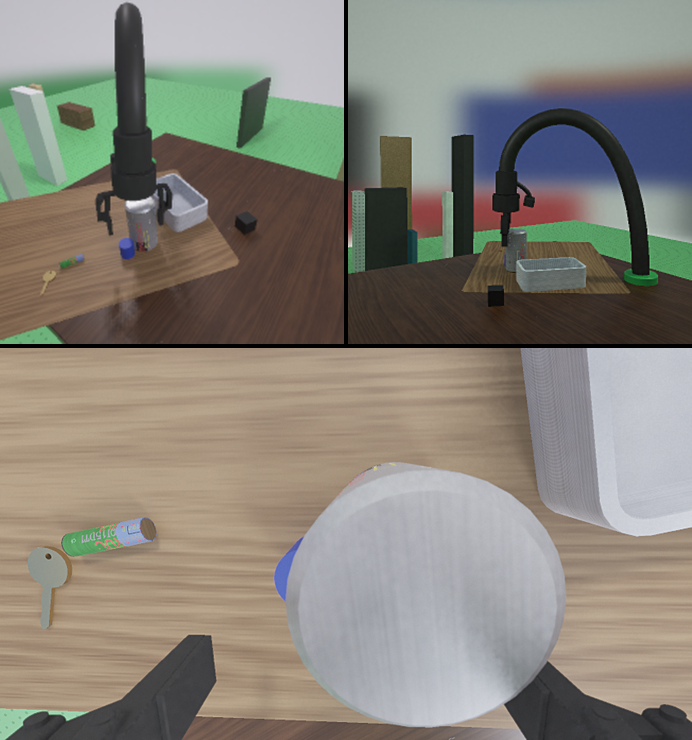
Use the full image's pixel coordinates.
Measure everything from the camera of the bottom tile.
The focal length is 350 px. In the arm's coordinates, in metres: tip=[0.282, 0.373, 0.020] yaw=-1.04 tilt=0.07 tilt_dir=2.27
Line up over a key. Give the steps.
Key: at (49, 577)
Going straight down, the gripper lands at: (359, 577)
Offset right in the picture ≈ -0.193 m
Offset up in the picture ≈ 0.000 m
Picture right, in the arm's axes = (cos(yaw), sin(yaw)) = (cos(-1.04), sin(-1.04)) = (0.506, -0.862)
Picture up, in the arm's axes = (-sin(yaw), cos(yaw)) = (0.862, 0.506)
Move = offset right × picture right + offset up × picture up = -0.193 × (0.506, -0.862) + 0.000 × (0.862, 0.506) = (-0.098, 0.166) m
Goal = tip + move = (0.282, 0.373) + (-0.098, 0.166) = (0.184, 0.539) m
Length of the move = √((-0.098)² + 0.166²) = 0.193 m
Lined up already (within 0.02 m)? 0.193 ≥ 0.02, so no
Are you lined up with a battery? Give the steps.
Battery: at (108, 536)
Going straight down, the gripper lands at: (359, 577)
Offset right in the picture ≈ -0.141 m
Offset up in the picture ≈ 0.027 m
Picture right, in the arm's axes = (cos(yaw), sin(yaw)) = (cos(-1.04), sin(-1.04)) = (0.506, -0.862)
Picture up, in the arm's axes = (-sin(yaw), cos(yaw)) = (0.862, 0.506)
Move = offset right × picture right + offset up × picture up = -0.141 × (0.506, -0.862) + 0.027 × (0.862, 0.506) = (-0.048, 0.135) m
Goal = tip + move = (0.282, 0.373) + (-0.048, 0.135) = (0.234, 0.508) m
Length of the move = √((-0.048)² + 0.135²) = 0.143 m
Lined up (within 0.02 m)? 0.143 ≥ 0.02, so no
